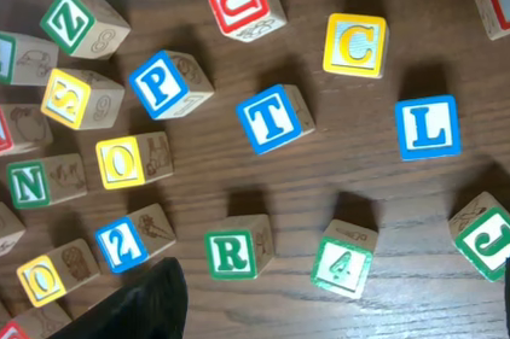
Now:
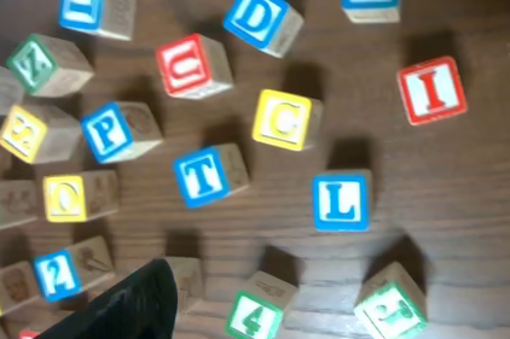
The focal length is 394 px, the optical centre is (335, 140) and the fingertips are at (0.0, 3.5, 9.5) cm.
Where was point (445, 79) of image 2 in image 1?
out of view
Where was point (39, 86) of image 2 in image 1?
[77, 45]
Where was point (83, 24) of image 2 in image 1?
out of view
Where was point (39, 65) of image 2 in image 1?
[75, 22]
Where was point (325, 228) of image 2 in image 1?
[414, 158]
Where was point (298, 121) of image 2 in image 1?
[372, 44]
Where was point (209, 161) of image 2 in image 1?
[276, 100]
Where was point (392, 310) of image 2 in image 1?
[494, 237]
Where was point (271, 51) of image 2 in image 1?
out of view
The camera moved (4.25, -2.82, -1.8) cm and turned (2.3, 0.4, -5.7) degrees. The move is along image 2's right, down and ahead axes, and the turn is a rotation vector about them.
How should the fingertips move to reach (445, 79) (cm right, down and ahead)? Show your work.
Match in image 1: out of view, so can't triangulate
Depth ~ 20.1 cm
Right of the camera = (x - centre x) * depth / focal length = (445 - 335) * 20.1 / 394 = 5.6 cm
Down from the camera = (y - centre y) * depth / focal length = (79 - 140) * 20.1 / 394 = -3.1 cm
Offset = (right, down, depth) - fingertips = (5.6, -3.1, 20.1) - (0.0, 3.5, 9.5) = (5.6, -6.6, 10.6) cm
Between the fingers? no
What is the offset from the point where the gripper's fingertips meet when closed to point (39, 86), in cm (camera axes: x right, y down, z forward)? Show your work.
Match in image 1: (77, 45)
Lens distortion: small
Without the rotation = (77, 45) rotated by (-2.3, -0.4, 5.7) degrees = (86, 36)
Disparity in y = 36 - 86 = -50 px
Pixels from centre = 36 - 140 = -104 px
Depth = (focal length * move down - pixels from centre * move ahead) / disparity = (394 * (-2.82) - (-104) * (-1.8)) / (-50) = (-1111.08 - 187.2) / (-50) = -1298.28 / (-50) = 26.0 cm
Right of the camera ~ -19.9 cm
Down from the camera ~ -3.6 cm
Offset = (right, down, depth) - fingertips = (-19.9, -3.6, 26.0) - (0.0, 3.5, 9.5) = (-19.9, -7.1, 16.5) cm
Between the fingers? no
